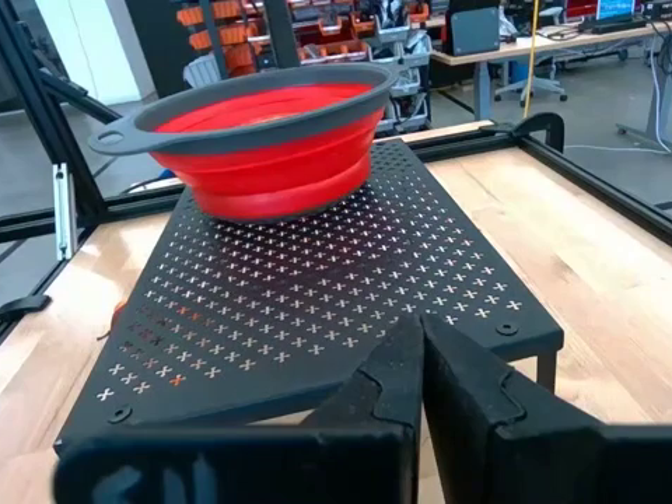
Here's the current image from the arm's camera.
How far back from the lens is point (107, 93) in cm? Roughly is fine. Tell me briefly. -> Approximately 488 centimeters.
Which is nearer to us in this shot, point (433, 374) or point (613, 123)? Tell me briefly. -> Point (433, 374), I think.
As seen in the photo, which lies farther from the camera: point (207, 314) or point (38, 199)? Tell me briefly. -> Point (38, 199), it's more distant.
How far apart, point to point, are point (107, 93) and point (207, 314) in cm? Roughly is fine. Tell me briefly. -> They're about 544 centimeters apart.
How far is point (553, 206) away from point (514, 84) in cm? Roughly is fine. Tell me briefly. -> It comes to 365 centimeters.
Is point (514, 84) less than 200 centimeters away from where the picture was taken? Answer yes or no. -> No
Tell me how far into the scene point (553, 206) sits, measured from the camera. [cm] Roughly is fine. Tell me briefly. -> Its depth is about 56 centimeters.
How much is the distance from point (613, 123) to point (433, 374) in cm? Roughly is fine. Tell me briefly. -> approx 386 centimeters
